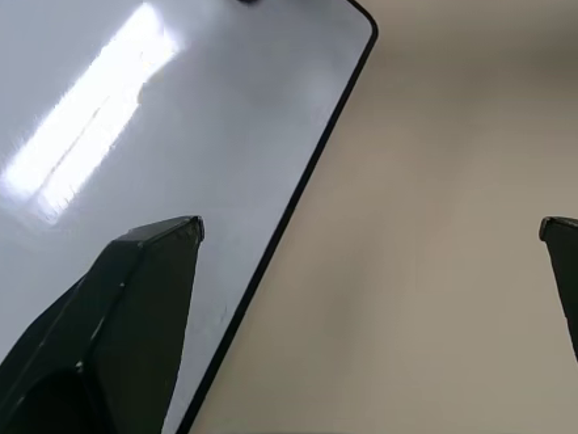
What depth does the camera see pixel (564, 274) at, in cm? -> 9.4 centimeters
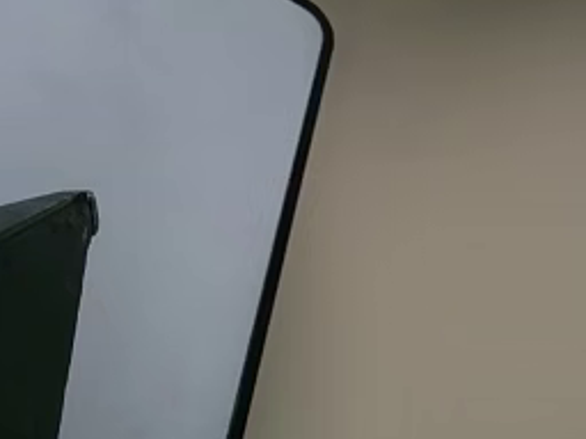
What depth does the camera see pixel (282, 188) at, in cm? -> 26.5 centimeters
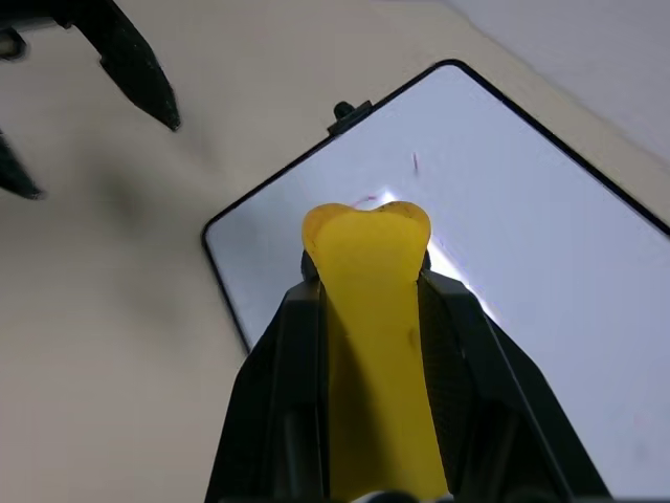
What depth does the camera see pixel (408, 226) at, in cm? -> 10.2 centimeters
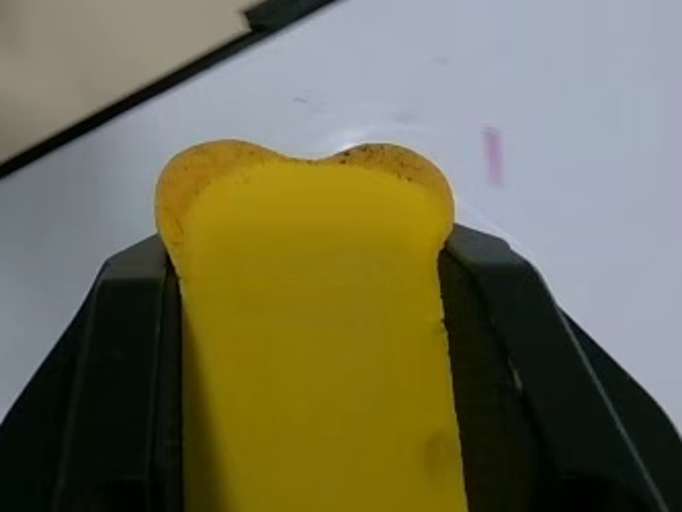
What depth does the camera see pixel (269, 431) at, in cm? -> 8.2 centimeters
